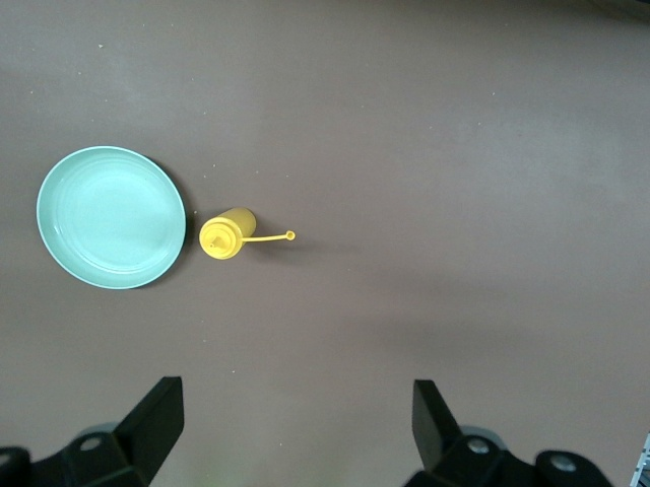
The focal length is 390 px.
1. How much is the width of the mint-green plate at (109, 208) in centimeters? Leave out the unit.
19.8
